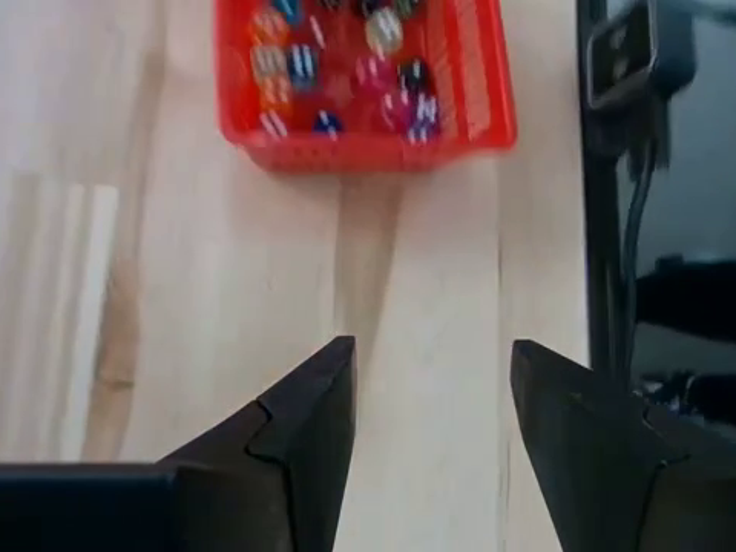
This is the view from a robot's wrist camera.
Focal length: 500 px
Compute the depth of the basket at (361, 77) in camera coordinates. 24.0cm
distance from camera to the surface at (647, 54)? 23.1cm
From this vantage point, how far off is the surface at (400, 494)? 22.2cm
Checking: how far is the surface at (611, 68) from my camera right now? 25.3cm
